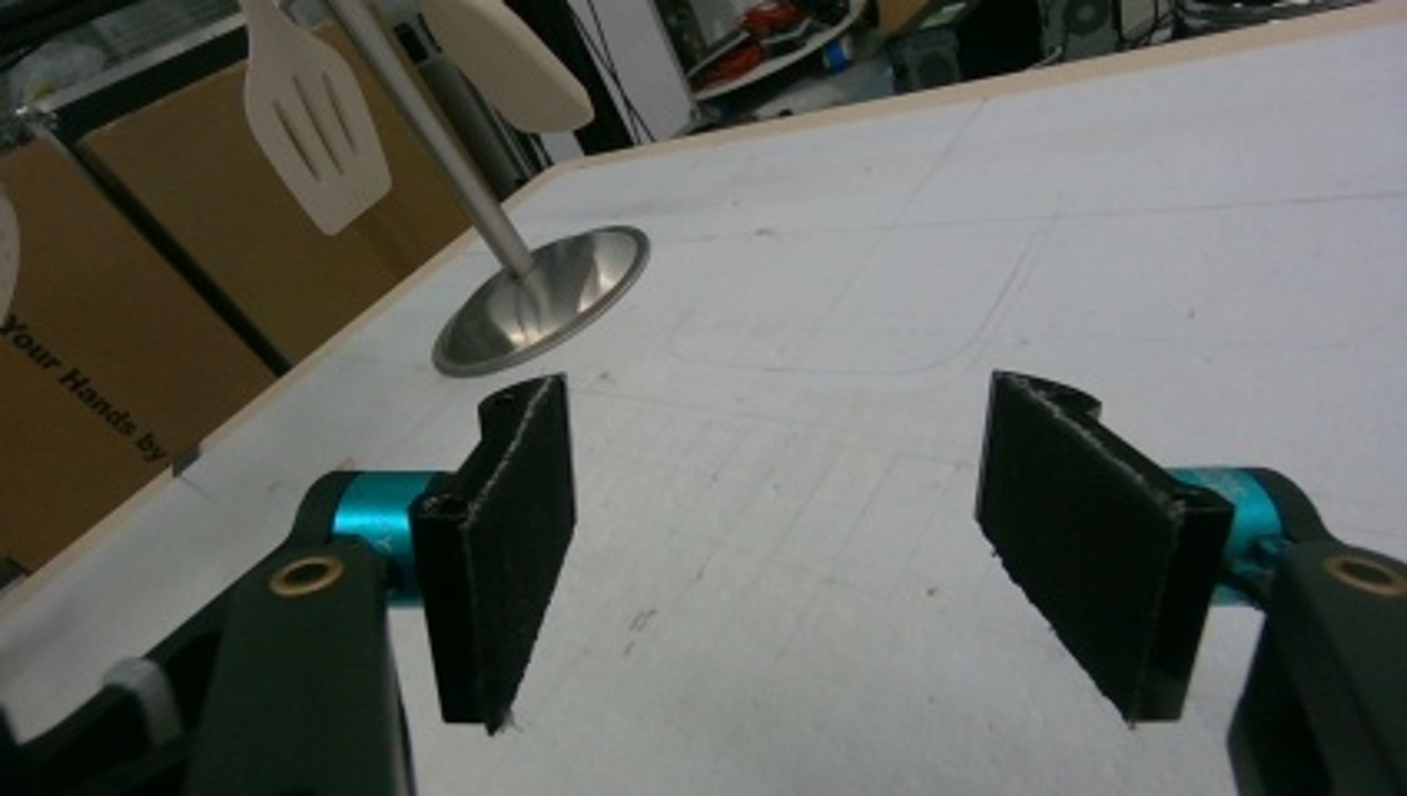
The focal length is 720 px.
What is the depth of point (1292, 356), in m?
0.187
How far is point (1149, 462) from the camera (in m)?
0.073
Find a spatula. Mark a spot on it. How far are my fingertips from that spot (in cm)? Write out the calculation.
Where the fingertips would meet: at (761, 438), depth ≈ 11.2 cm
Spatula: at (306, 104), depth ≈ 38.0 cm
Ahead = object depth - fingertip depth = 38.0 - 11.2 = 26.8 cm
Right of the fingertips ≈ -22.0 cm
Down from the fingertips ≈ -16.2 cm
Distance = sqrt(ahead^2 + right^2 + down^2) = sqrt(26.8^2 + (-22.0)^2 + (-16.2)^2) = 38.3 cm
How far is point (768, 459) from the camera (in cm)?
24.2
